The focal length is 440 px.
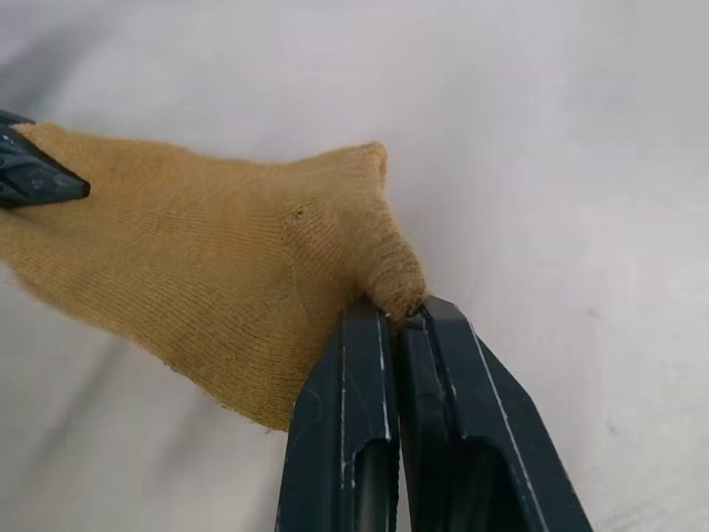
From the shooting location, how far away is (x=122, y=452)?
136 millimetres

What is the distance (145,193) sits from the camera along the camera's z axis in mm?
148

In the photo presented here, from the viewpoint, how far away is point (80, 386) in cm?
14.5

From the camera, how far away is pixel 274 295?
4.28 inches

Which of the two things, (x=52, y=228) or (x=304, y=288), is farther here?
(x=52, y=228)

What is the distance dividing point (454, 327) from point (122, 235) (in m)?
0.11

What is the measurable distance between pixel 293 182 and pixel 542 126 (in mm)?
133

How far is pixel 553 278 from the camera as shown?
0.525ft

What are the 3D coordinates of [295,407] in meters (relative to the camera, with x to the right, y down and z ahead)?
(-0.008, 0.021, 0.063)

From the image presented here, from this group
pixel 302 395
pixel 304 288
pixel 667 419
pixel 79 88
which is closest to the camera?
pixel 302 395

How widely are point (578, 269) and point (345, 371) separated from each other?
0.13m

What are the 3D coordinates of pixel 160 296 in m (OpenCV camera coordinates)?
(-0.050, 0.008, 0.115)

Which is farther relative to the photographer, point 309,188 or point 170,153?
point 170,153

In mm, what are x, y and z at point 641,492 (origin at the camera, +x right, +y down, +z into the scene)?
(85, 66, 124)

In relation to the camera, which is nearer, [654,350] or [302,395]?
[302,395]

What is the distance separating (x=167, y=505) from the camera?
128 mm

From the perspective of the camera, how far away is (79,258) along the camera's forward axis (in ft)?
0.44

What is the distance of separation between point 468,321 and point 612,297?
0.11 meters

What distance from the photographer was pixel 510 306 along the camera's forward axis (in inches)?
6.13

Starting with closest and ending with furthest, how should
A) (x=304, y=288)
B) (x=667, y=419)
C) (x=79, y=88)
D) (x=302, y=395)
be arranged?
1. (x=302, y=395)
2. (x=304, y=288)
3. (x=667, y=419)
4. (x=79, y=88)

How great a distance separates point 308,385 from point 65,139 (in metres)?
0.15

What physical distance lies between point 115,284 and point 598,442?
15.1 cm

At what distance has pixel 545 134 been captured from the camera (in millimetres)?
196
